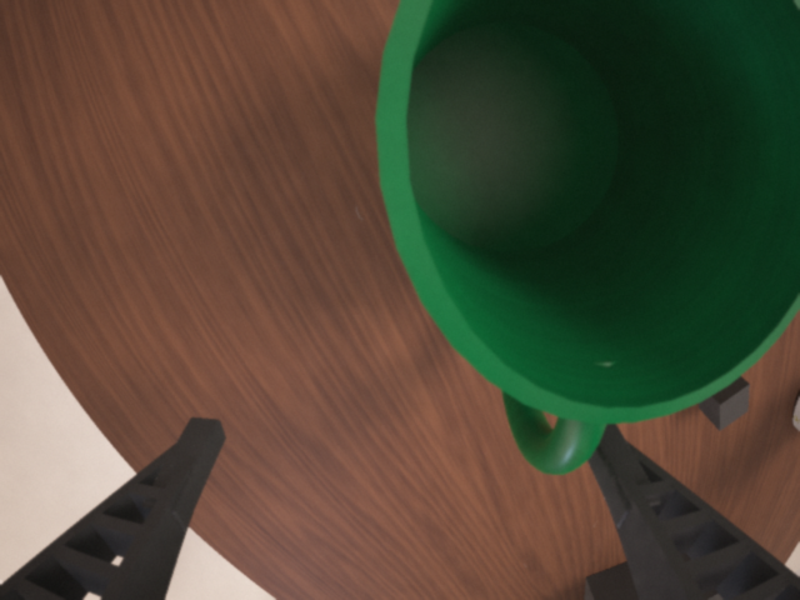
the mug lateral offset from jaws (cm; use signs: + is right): +6.4
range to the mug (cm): 12.1
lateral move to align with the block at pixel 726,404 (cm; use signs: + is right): +14.7
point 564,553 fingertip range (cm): 19.2
